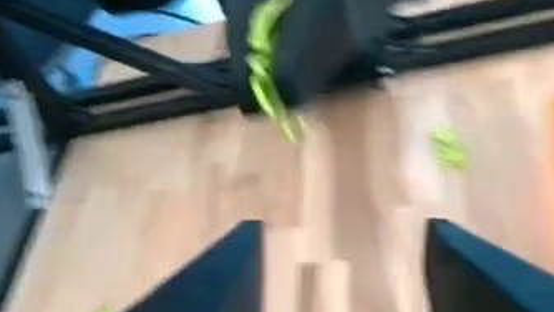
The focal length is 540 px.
From the look of it, the spot at pixel x=174, y=112 is 66.8 centimetres from the camera.
The vector from the spot at pixel x=62, y=168 to the spot at pixel x=174, y=112 has a length of 16.0 centimetres.
Along the camera's viewing axis, the spot at pixel x=292, y=9 is 12.7 centimetres out.
The spot at pixel x=146, y=311 lies at roughly 6.9 centimetres from the camera.
Looking at the spot at pixel x=277, y=48 and the spot at pixel x=387, y=125, the camera sits closer to the spot at pixel x=277, y=48.
The spot at pixel x=62, y=168 sits 68.3 centimetres from the camera.
Taking depth into account, the spot at pixel x=292, y=9 and the spot at pixel x=146, y=311 are 8.2 centimetres apart.
The estimated depth of the spot at pixel x=286, y=43 from the camera is 12.4 centimetres.
